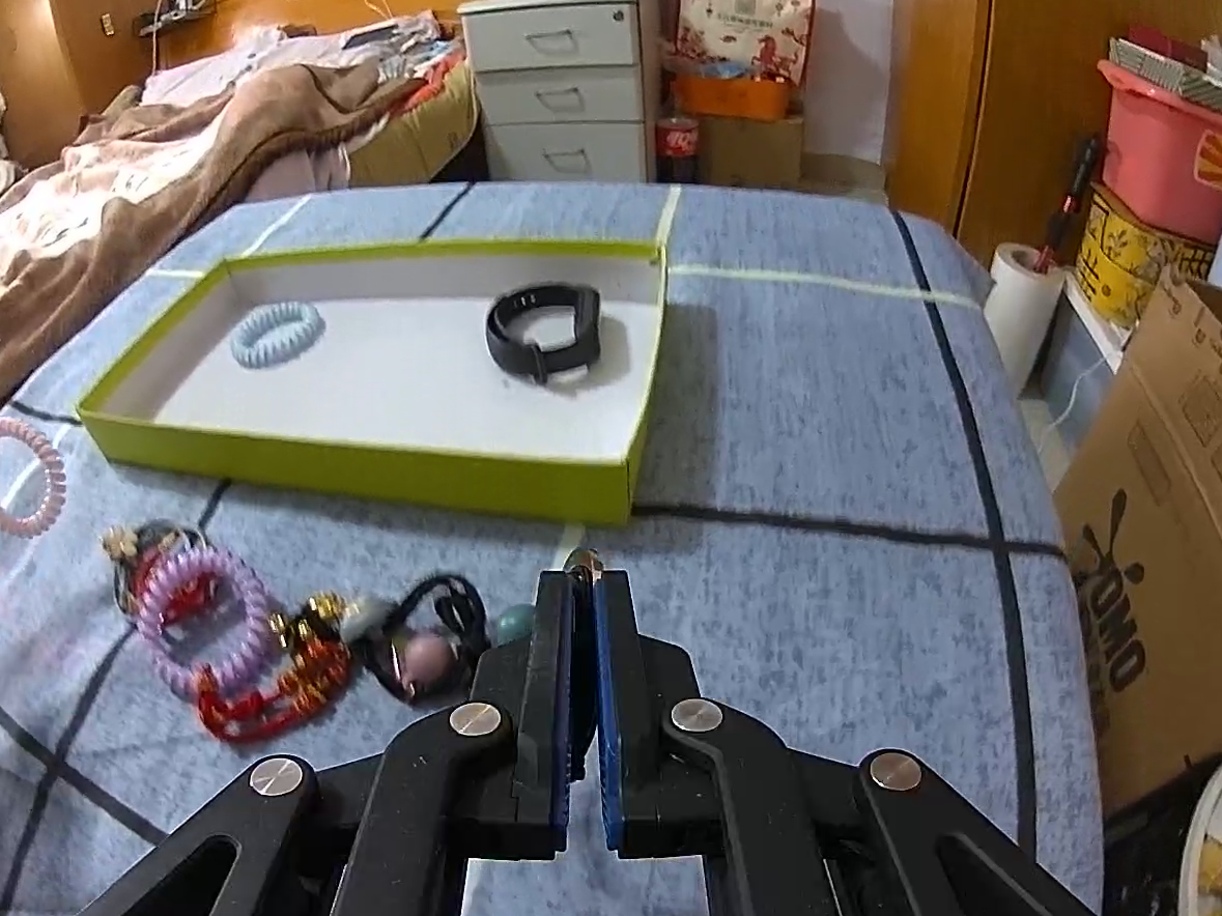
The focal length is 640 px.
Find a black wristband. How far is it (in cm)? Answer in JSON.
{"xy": [526, 360], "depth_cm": 27.0}
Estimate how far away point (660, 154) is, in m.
1.46
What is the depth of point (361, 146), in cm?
103.1
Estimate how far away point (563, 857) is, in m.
0.14
